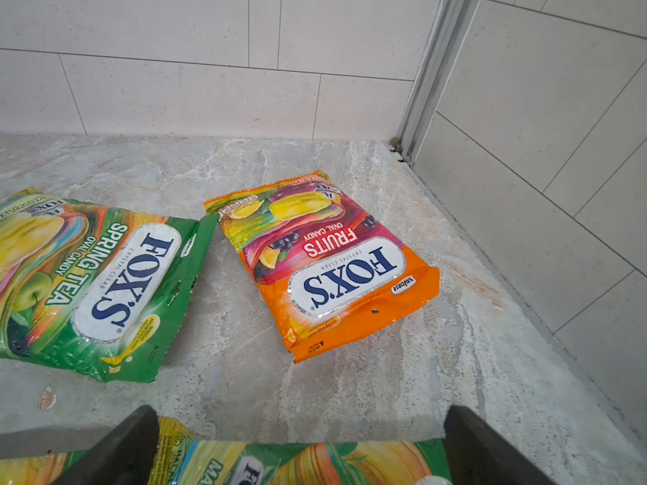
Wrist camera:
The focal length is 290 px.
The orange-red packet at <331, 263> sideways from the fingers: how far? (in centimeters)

Just about 2.0cm right.

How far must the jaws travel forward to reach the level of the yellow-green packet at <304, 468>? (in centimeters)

About 1.3cm, forward only.

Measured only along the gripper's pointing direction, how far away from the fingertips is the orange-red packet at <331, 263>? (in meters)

Something like 0.124m.

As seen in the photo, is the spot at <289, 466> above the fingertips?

No.

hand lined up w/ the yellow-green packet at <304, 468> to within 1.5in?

no

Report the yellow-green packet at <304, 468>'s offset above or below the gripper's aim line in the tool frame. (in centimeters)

Move the gripper 5.0cm down.

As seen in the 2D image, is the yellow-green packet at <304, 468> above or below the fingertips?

In the 2D image, the yellow-green packet at <304, 468> is below the fingertips.

